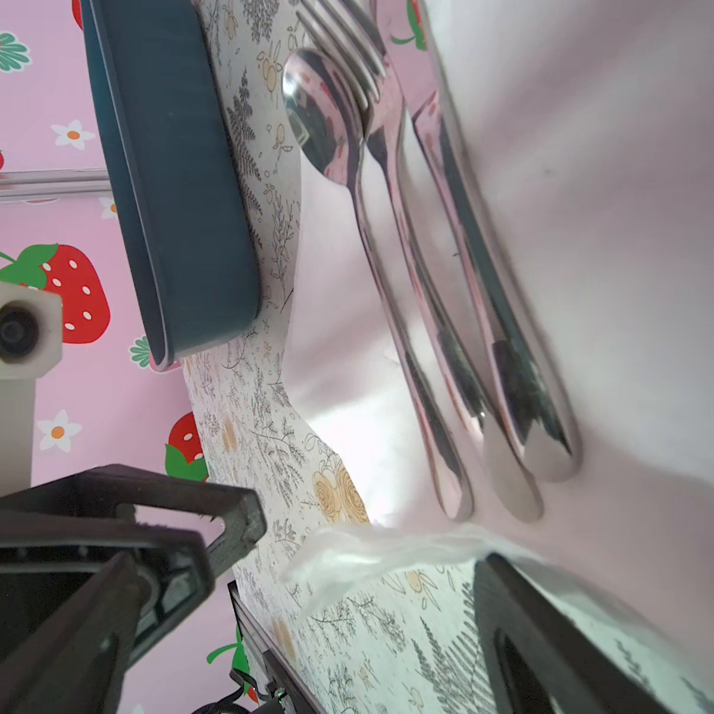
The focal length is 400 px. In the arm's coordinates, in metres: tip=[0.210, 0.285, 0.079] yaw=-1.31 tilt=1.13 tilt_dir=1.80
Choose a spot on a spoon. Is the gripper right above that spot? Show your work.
Spoon: at (322, 110)
Spot straight below the gripper: (492, 486)
Offset right in the picture ≈ -0.083 m
Offset up in the picture ≈ 0.098 m
Picture right, in the arm's axes = (cos(yaw), sin(yaw)) = (cos(-1.31), sin(-1.31)) = (0.258, -0.966)
Picture up, in the arm's axes = (-sin(yaw), cos(yaw)) = (0.966, 0.258)
Move = offset right × picture right + offset up × picture up = -0.083 × (0.258, -0.966) + 0.098 × (0.966, 0.258) = (0.073, 0.105) m
Goal = tip + move = (0.210, 0.285) + (0.073, 0.105) = (0.283, 0.390) m
Distance to move = √(0.073² + 0.105²) = 0.128 m
Lined up (within 0.02 m)? 0.128 ≥ 0.02, so no
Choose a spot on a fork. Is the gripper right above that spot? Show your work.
Fork: at (338, 25)
Spot straight below the gripper: (492, 486)
Offset right in the picture ≈ -0.091 m
Offset up in the picture ≈ 0.123 m
Picture right, in the arm's axes = (cos(yaw), sin(yaw)) = (cos(-1.31), sin(-1.31)) = (0.258, -0.966)
Picture up, in the arm's axes = (-sin(yaw), cos(yaw)) = (0.966, 0.258)
Move = offset right × picture right + offset up × picture up = -0.091 × (0.258, -0.966) + 0.123 × (0.966, 0.258) = (0.095, 0.120) m
Goal = tip + move = (0.210, 0.285) + (0.095, 0.120) = (0.305, 0.405) m
Distance to move = √(0.095² + 0.120²) = 0.153 m
Lined up (within 0.02 m)? 0.153 ≥ 0.02, so no
